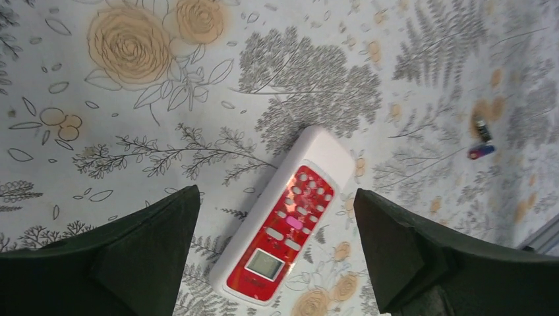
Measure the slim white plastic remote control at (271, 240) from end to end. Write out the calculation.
True span ≈ 13.0 cm
Opposite edges: (233, 300), (336, 141)
Apparent span = √((336 - 233)² + (300 - 141)²) = 189 px
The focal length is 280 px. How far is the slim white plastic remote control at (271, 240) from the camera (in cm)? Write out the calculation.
Distance = focal length · true span / apparent span = 280 · 13.0 / 189 = 19.3 cm
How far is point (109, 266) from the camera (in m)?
0.074
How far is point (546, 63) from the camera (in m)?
0.399
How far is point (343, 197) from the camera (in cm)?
24.2
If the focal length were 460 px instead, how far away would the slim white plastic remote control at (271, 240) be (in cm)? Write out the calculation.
Distance = focal length · true span / apparent span = 460 · 13.0 / 189 = 31.6 cm
